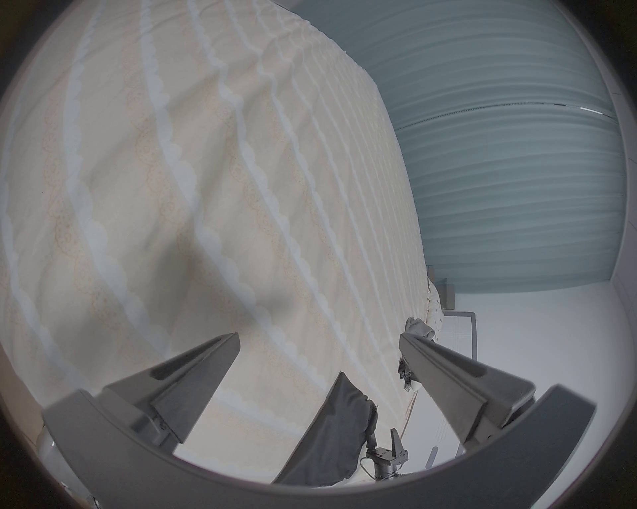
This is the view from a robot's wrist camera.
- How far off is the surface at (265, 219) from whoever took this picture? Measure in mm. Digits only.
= 170
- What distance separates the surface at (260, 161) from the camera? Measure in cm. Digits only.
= 16.4
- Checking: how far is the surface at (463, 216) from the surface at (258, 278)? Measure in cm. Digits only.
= 166.2
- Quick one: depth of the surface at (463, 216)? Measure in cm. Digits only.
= 115.5
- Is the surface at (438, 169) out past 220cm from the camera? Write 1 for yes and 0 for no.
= 0
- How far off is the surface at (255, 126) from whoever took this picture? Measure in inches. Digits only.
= 6.2
